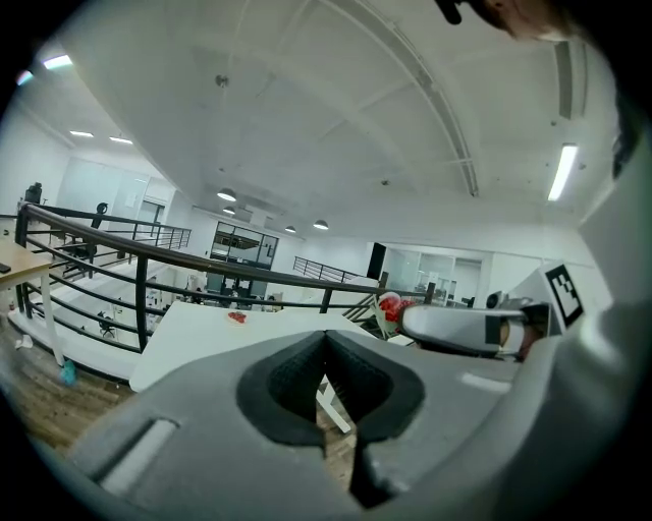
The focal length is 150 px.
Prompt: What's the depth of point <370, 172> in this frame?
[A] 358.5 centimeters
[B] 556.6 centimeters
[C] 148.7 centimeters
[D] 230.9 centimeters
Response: [A] 358.5 centimeters

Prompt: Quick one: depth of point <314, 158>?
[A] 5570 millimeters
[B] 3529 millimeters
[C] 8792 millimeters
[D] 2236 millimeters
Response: [B] 3529 millimeters

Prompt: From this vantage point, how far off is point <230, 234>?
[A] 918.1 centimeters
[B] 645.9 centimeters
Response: [B] 645.9 centimeters

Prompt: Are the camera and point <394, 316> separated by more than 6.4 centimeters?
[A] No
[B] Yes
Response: [B] Yes

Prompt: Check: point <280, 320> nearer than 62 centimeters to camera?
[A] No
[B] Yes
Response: [A] No

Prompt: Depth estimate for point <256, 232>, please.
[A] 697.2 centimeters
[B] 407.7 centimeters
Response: [A] 697.2 centimeters

